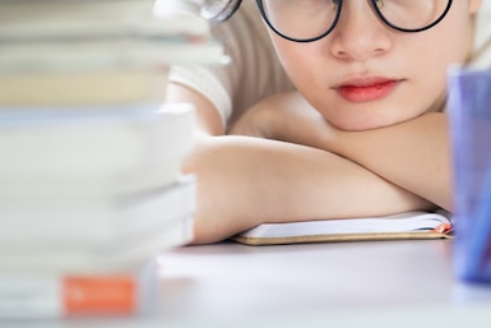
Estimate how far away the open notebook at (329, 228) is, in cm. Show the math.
Endpoints: (234, 237), (452, 228)
Physical span ≈ 12.0 cm
Span in pixels = sqrt((452 - 234)^2 + (237 - 228)^2) = 218 px
Focal length ≈ 1780 px
Depth = focal length * physical span / span in pixels = 1780 * 12.0 / 218 = 98.0 cm
